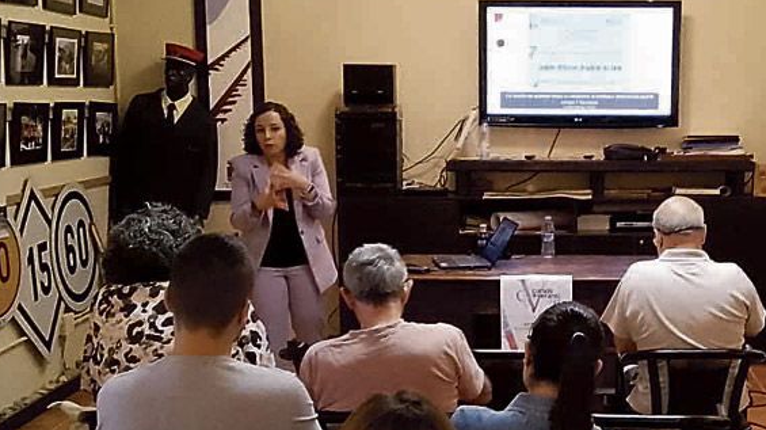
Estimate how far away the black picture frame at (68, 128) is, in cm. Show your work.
Edges: (67, 102), (67, 159)
Actual size ≈ 28.8 cm
Apparent size = 159 - 102 = 57 px
Focal length ≈ 1250 px
Distance from the camera = focal length * actual size / apparent size = 1250 * 28.8 / 57 = 631.6 cm
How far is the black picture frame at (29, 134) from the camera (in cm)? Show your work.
Edges: (30, 102), (28, 164)
Actual size ≈ 28.9 cm
Apparent size = sqrt((30 - 28)^2 + (164 - 102)^2) = 62 px
Distance from the camera = focal length * actual size / apparent size = 1250 * 28.9 / 62 = 582.7 cm
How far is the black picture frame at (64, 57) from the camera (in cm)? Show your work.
Edges: (65, 28), (63, 86)
Actual size ≈ 29.2 cm
Apparent size = sqrt((65 - 63)^2 + (86 - 28)^2) = 58 px
Distance from the camera = focal length * actual size / apparent size = 1250 * 29.2 / 58 = 629.3 cm
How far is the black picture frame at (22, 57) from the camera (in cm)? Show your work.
Edges: (25, 22), (25, 86)
Actual size ≈ 29.2 cm
Apparent size = 86 - 22 = 64 px
Distance from the camera = focal length * actual size / apparent size = 1250 * 29.2 / 64 = 570.3 cm
